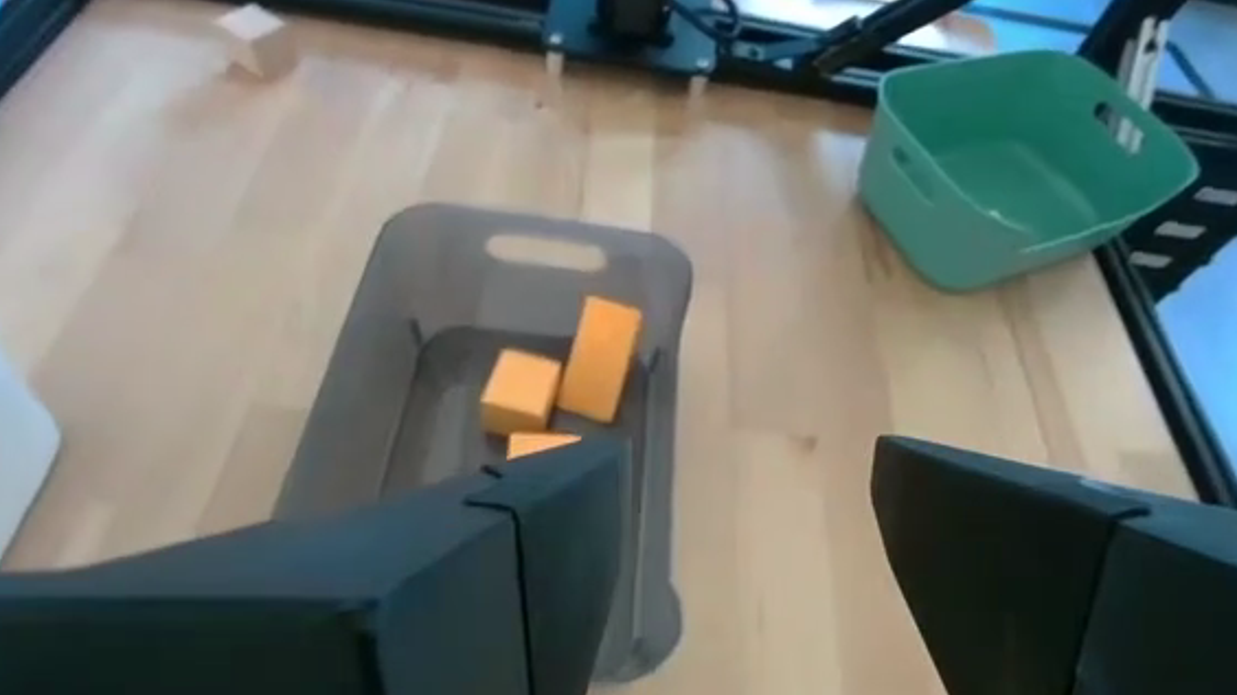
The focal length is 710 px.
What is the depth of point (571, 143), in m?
0.503
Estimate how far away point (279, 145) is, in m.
0.451
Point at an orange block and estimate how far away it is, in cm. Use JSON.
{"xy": [610, 321], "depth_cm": 36.2}
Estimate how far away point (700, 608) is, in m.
0.329
